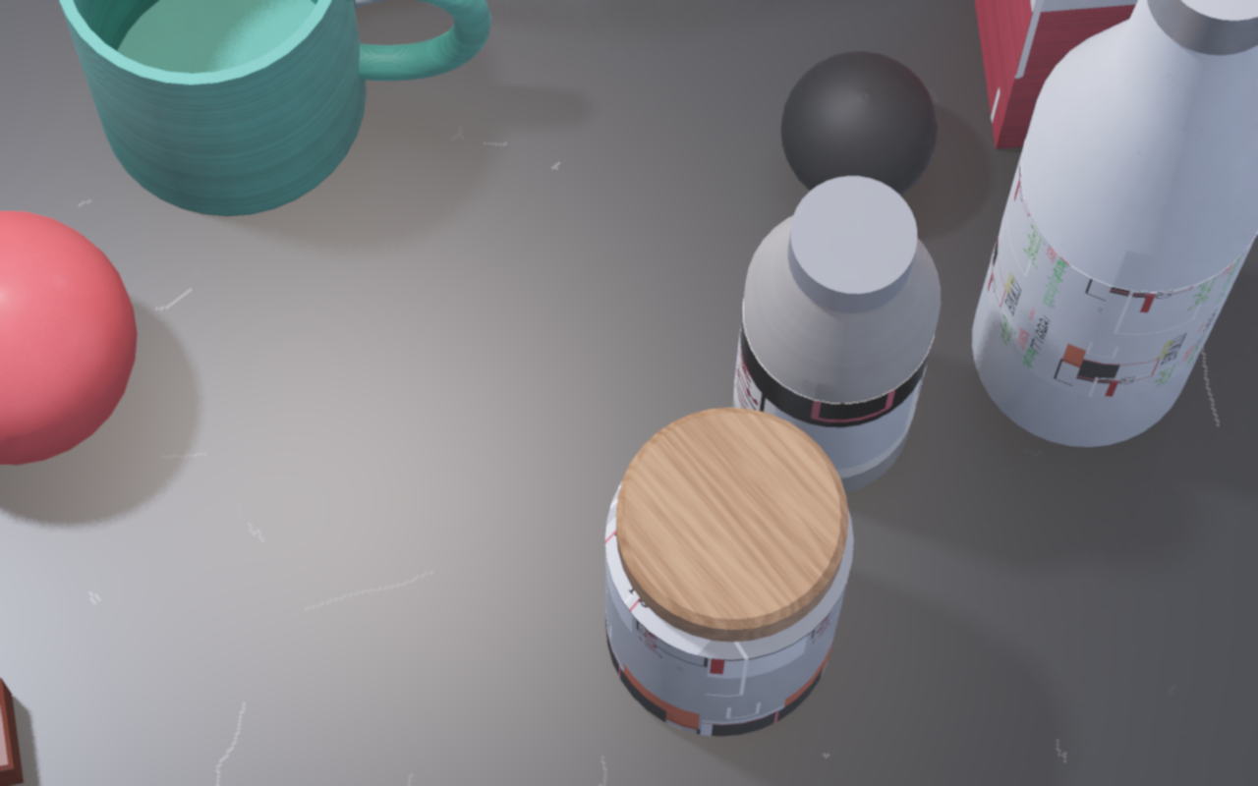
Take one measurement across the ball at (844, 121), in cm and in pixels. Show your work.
Physical size ≈ 4.2 cm
Edges: (782, 118), (937, 126)
Size in the image = √((937 - 782)² + (126 - 118)²) = 155 px
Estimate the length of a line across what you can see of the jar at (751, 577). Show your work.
Physical size ≈ 5.9 cm
Edges: (605, 543), (843, 599)
Size in the image = √((843 - 605)² + (599 - 543)²) = 244 px
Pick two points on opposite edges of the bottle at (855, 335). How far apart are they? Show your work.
Physical size ≈ 4.7 cm
Edges: (743, 307), (928, 353)
Size in the image = √((928 - 743)² + (353 - 307)²) = 191 px
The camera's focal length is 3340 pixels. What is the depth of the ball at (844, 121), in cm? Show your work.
Distance = focal length · physical size / size in the image = 3340 · 4.2 / 155 = 90.5 cm
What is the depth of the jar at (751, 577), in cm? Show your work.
Distance = focal length · physical size / size in the image = 3340 · 5.9 / 244 = 80.8 cm
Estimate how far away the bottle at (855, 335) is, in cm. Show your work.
Distance = focal length · physical size / size in the image = 3340 · 4.7 / 191 = 82.2 cm
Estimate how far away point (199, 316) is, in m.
0.917
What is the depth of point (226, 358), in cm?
91.3
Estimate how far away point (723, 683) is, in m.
0.821
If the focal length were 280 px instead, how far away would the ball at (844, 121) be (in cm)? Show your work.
Distance = focal length · physical size / size in the image = 280 · 4.2 / 155 = 7.6 cm
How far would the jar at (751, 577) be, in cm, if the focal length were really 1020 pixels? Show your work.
Distance = focal length · physical size / size in the image = 1020 · 5.9 / 244 = 24.7 cm
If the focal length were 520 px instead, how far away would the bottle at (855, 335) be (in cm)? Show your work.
Distance = focal length · physical size / size in the image = 520 · 4.7 / 191 = 12.8 cm
